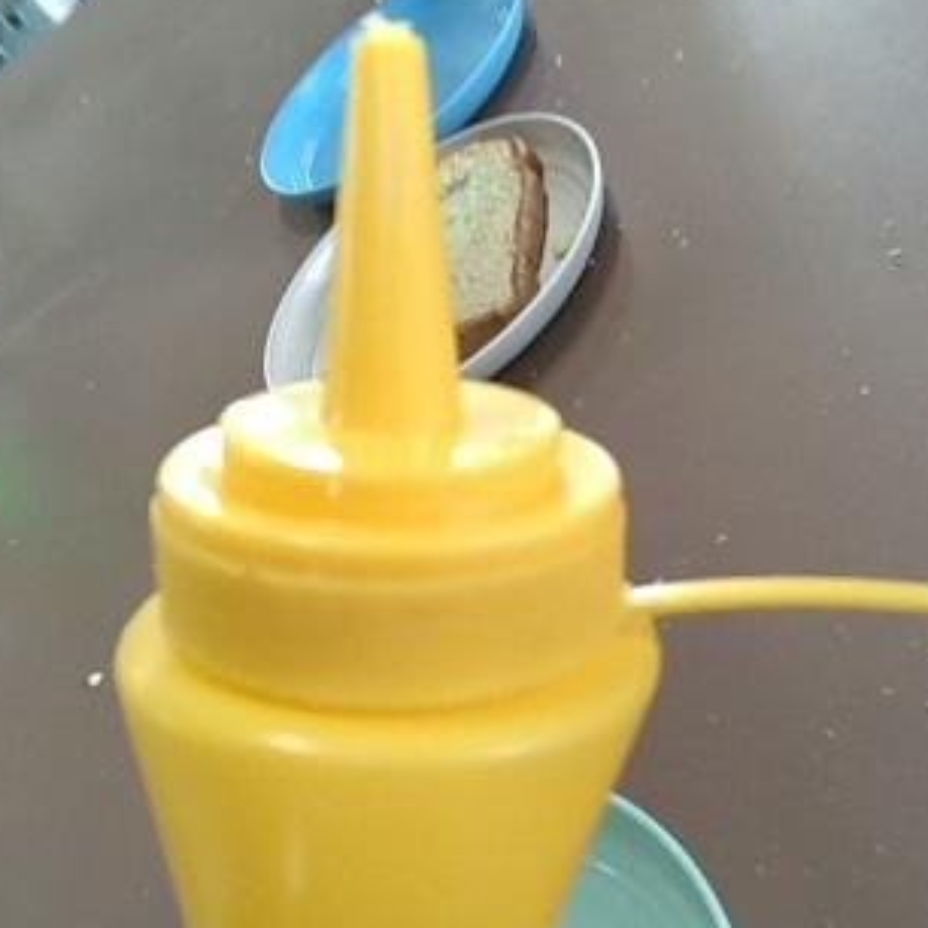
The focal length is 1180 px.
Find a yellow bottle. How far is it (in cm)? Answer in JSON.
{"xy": [389, 656], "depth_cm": 8.4}
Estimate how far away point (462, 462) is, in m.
0.085
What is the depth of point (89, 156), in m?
1.055
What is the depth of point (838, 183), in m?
0.477
